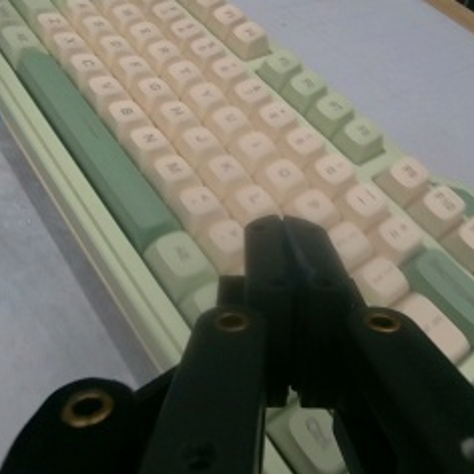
**Question:** Could a parallel gripper set to 4 cm close around the green space bar? Format: JSON
**Answer:** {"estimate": true}

**Question:** Is the green space bar farther from the camera than the keyboard, or is it the other way around? Format: JSON
**Answer:** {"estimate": "keyboard"}

**Question:** Please estimate how far the keyboard @ [185, 135] lies from the green space bar @ [145, 217]. (in cm) Format: JSON
**Answer:** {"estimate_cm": 4.6}

